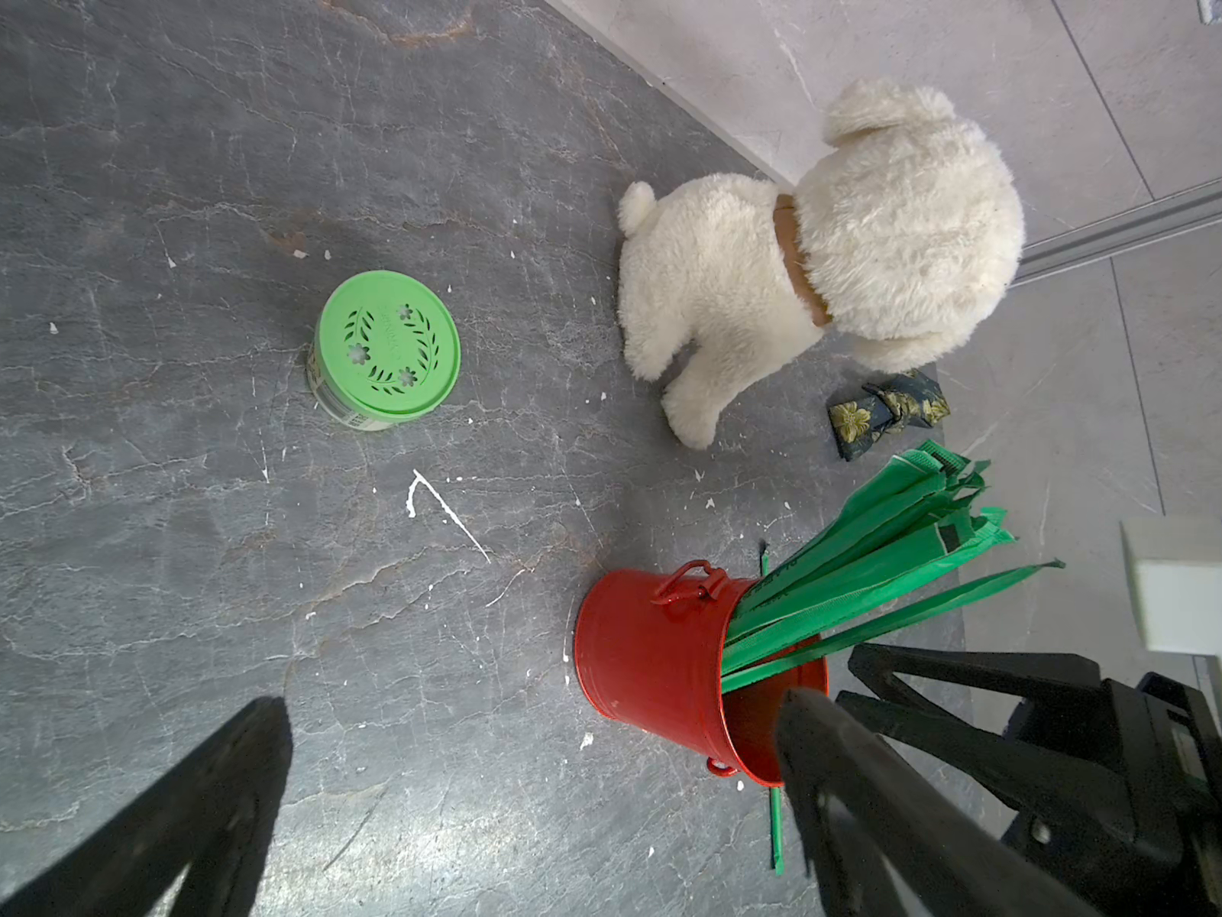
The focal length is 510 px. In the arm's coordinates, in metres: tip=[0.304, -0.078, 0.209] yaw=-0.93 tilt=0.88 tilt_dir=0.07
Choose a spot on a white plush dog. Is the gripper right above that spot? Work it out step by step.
White plush dog: at (900, 231)
Spot straight below the gripper: (323, 634)
Offset right in the picture: about 0.240 m
Offset up in the picture: about 0.191 m
Picture right, in the arm's axes = (cos(yaw), sin(yaw)) = (cos(-0.93), sin(-0.93)) = (0.598, -0.802)
Picture up, in the arm's axes = (-sin(yaw), cos(yaw)) = (0.802, 0.598)
Move = offset right * picture right + offset up * picture up = 0.240 * (0.598, -0.802) + 0.191 * (0.802, 0.598) = (0.297, -0.078) m
Target = tip + move = (0.304, -0.078) + (0.297, -0.078) = (0.601, -0.156) m
Distance to move = sqrt(0.297^2 + (-0.078)^2) = 0.307 m
Lined up (within 0.02 m)? 0.307 >= 0.02, so no
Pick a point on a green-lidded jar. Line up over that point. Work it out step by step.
Green-lidded jar: at (386, 341)
Spot straight below the gripper: (323, 634)
Offset right in the picture: about 0.007 m
Offset up in the picture: about 0.125 m
Picture right, in the arm's axes = (cos(yaw), sin(yaw)) = (cos(-0.93), sin(-0.93)) = (0.598, -0.802)
Picture up, in the arm's axes = (-sin(yaw), cos(yaw)) = (0.802, 0.598)
Move = offset right * picture right + offset up * picture up = 0.007 * (0.598, -0.802) + 0.125 * (0.802, 0.598) = (0.104, 0.069) m
Target = tip + move = (0.304, -0.078) + (0.104, 0.069) = (0.408, -0.009) m
Distance to move = sqrt(0.104^2 + 0.069^2) = 0.125 m
Lined up already (within 0.02 m)? 0.125 >= 0.02, so no
